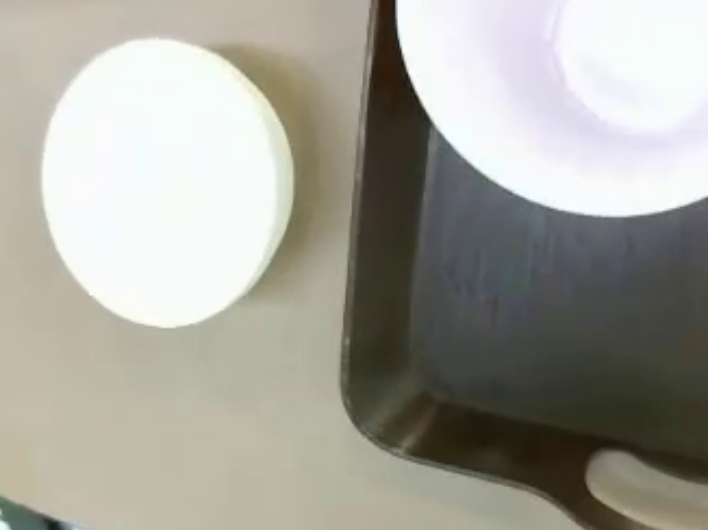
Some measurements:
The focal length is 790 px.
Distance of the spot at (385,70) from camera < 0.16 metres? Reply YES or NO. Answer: NO
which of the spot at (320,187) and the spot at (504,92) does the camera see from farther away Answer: the spot at (320,187)
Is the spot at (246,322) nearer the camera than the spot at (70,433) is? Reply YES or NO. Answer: YES
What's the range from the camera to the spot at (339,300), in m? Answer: ~0.331 metres
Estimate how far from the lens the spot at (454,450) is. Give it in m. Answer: ~0.301 metres
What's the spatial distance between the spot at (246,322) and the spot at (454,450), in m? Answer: ~0.112 metres
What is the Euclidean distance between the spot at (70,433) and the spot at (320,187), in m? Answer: ~0.208 metres
